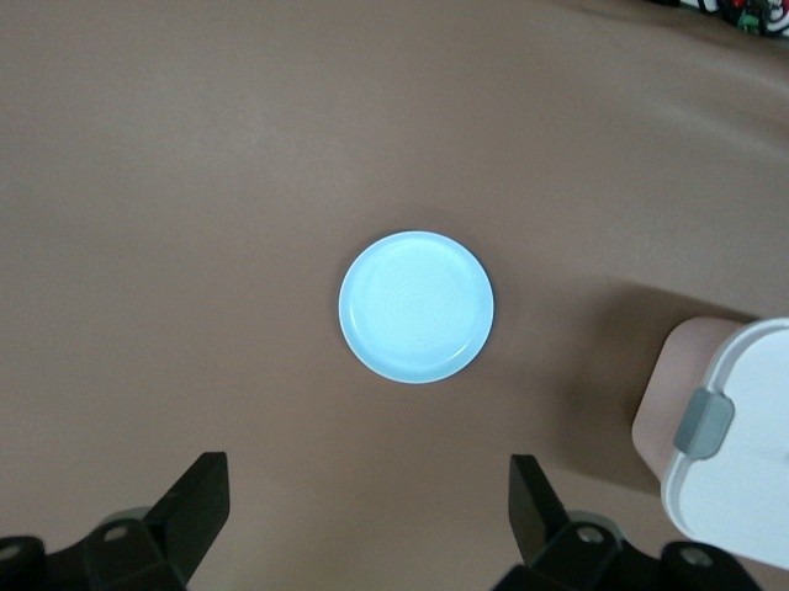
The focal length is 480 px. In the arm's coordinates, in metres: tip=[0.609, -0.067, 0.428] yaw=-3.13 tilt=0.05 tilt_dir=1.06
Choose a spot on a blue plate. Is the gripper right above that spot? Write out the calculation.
Blue plate: at (417, 307)
Going straight down, the gripper lands at: (399, 305)
Gap right in the image ≈ 0.022 m
Gap up in the image ≈ -0.002 m
Image right, in the arm's axes = (cos(yaw), sin(yaw)) = (cos(-3.13), sin(-3.13)) = (-1.000, -0.012)
Image up, in the arm's axes = (-sin(yaw), cos(yaw)) = (0.012, -1.000)
Move = gap right * image right + gap up * image up = 0.022 * (-1.000, -0.012) + (-0.002) * (0.012, -1.000) = (-0.022, 0.002) m
Goal = tip + move = (0.609, -0.067) + (-0.022, 0.002) = (0.587, -0.065) m
Distance to move = sqrt((-0.022)^2 + 0.002^2) = 0.022 m
Lined up (within 0.02 m)? 0.022 >= 0.02, so no
